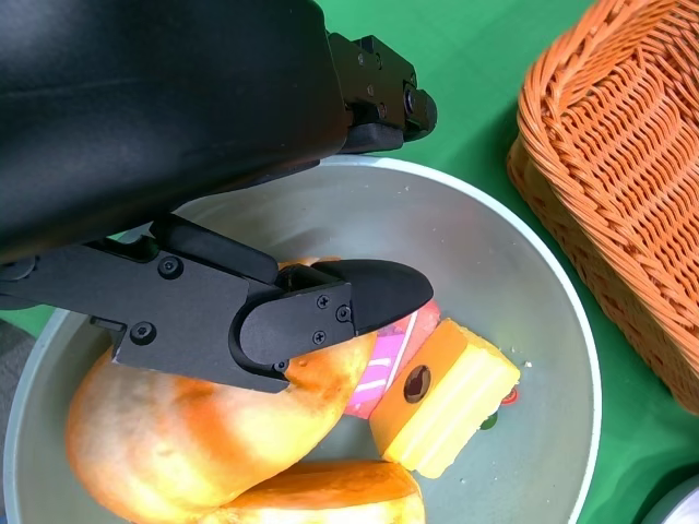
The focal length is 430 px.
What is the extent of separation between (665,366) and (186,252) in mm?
291

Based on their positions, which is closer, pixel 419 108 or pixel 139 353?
pixel 139 353

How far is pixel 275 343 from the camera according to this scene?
111 millimetres

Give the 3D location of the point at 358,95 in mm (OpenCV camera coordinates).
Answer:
(1, -49, 125)

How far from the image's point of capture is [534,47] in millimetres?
278

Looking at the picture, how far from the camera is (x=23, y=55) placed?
56 mm

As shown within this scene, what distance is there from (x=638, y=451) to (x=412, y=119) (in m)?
0.28

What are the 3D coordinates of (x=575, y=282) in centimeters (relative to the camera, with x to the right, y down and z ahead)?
(14.3, 1.3, 27.9)

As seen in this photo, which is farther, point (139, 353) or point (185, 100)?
point (139, 353)

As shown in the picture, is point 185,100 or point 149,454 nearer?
point 185,100

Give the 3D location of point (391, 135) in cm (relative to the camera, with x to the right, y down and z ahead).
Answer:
(1.2, -4.3, 14.4)

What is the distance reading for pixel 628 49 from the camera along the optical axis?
26.4cm

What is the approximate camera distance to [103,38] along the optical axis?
6.3cm

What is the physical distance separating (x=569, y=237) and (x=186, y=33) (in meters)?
0.24

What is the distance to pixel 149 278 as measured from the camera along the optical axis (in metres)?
0.09

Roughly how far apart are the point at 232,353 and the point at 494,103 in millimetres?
239

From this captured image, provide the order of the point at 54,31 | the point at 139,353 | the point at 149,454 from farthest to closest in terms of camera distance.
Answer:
1. the point at 149,454
2. the point at 139,353
3. the point at 54,31

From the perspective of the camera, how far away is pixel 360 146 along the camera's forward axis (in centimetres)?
13.9

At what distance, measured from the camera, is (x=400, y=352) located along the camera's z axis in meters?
0.21

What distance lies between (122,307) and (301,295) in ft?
0.14

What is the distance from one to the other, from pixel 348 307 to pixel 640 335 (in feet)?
0.78

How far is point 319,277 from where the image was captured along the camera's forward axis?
12.7 cm

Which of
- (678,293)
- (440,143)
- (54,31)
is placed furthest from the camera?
(440,143)
